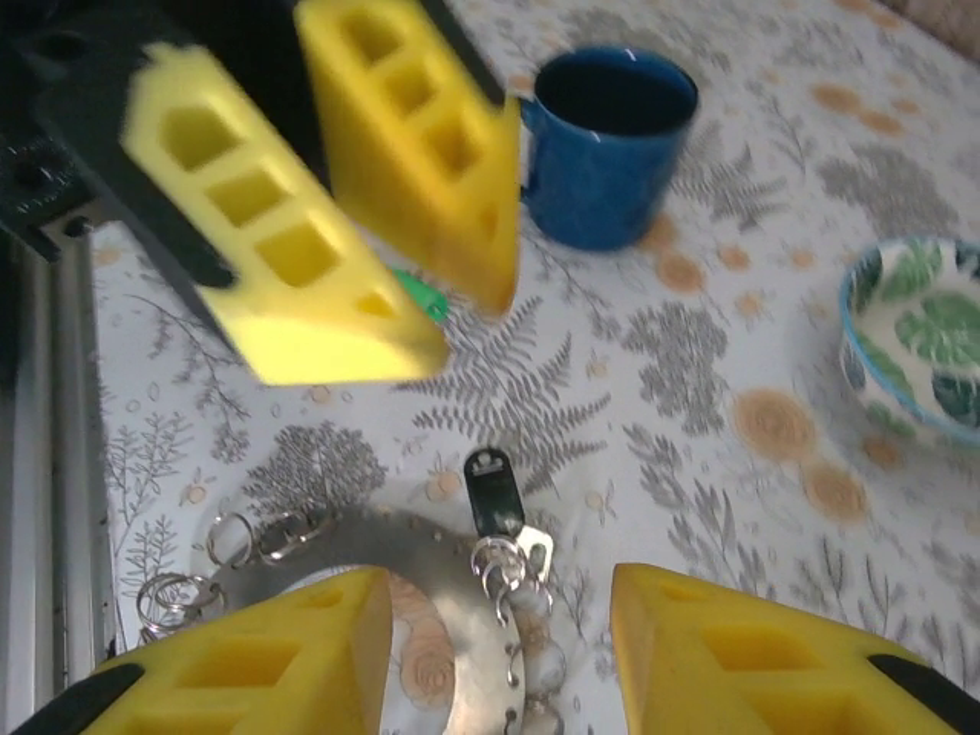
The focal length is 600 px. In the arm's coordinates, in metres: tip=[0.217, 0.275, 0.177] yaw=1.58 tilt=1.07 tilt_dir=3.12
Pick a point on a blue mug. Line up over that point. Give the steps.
Blue mug: pixel (607, 115)
Where the gripper would land: (474, 713)
Gap right in the image ≈ 0.076 m
Gap up in the image ≈ 0.309 m
Image right, in the arm's axes = (cos(yaw), sin(yaw)) = (cos(1.58), sin(1.58)) = (-0.009, 1.000)
Image up, in the arm's axes = (-sin(yaw), cos(yaw)) = (-1.000, -0.009)
Move = gap right × image right + gap up × image up = 0.076 × (-0.009, 1.000) + 0.309 × (-1.000, -0.009) = (-0.310, 0.073) m
Goal = tip + move = (0.217, 0.275) + (-0.310, 0.073) = (-0.093, 0.348) m
Distance to move = √((-0.310)² + 0.073²) = 0.318 m
Already lined up (within 0.02 m)? 0.318 ≥ 0.02, so no
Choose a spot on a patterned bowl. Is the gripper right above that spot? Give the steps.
Patterned bowl: pixel (910, 294)
Where the gripper would land: (474, 713)
Gap right in the image ≈ 0.231 m
Gap up in the image ≈ 0.190 m
Image right, in the arm's axes = (cos(yaw), sin(yaw)) = (cos(1.58), sin(1.58)) = (-0.009, 1.000)
Image up, in the arm's axes = (-sin(yaw), cos(yaw)) = (-1.000, -0.009)
Move = gap right × image right + gap up × image up = 0.231 × (-0.009, 1.000) + 0.190 × (-1.000, -0.009) = (-0.192, 0.229) m
Goal = tip + move = (0.217, 0.275) + (-0.192, 0.229) = (0.025, 0.504) m
Distance to move = √((-0.192)² + 0.229²) = 0.299 m
Lined up (within 0.02 m)? 0.299 ≥ 0.02, so no
